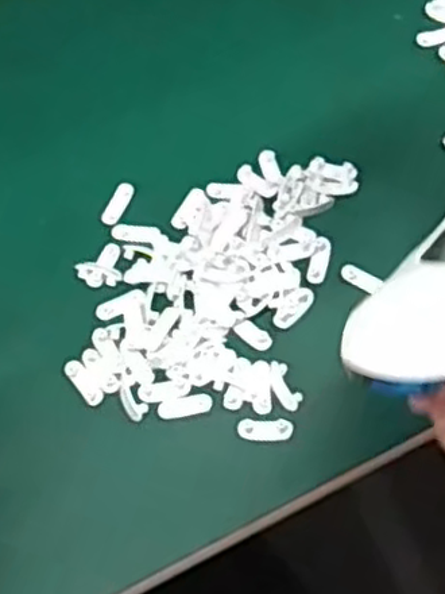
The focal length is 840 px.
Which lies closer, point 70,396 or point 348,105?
point 70,396

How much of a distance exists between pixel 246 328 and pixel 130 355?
6.5 centimetres

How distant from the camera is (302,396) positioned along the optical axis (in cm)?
45.4

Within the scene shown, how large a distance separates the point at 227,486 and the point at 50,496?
9.2 centimetres

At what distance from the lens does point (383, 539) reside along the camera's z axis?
3.879 ft

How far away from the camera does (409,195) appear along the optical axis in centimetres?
49.2

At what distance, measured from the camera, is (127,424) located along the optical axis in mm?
459

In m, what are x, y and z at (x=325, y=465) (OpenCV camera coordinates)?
(0.054, 0.086, 0.447)

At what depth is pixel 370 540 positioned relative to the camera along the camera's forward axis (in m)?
1.176

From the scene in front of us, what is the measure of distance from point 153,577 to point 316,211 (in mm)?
216

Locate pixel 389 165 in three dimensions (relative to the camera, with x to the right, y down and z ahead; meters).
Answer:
(0.100, -0.079, 0.500)

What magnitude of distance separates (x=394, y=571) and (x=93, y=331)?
85.1 centimetres

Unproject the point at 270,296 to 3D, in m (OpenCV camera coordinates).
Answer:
(0.027, -0.001, 0.474)

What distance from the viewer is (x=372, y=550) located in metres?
1.182

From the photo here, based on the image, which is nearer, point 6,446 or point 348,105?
point 6,446

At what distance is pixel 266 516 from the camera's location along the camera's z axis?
44.4cm

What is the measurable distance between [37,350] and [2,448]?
0.054 metres

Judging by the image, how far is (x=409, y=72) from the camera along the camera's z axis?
52.6 cm

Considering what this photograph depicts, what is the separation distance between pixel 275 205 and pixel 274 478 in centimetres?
15.4

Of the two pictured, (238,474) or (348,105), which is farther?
(348,105)

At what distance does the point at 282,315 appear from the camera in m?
0.470
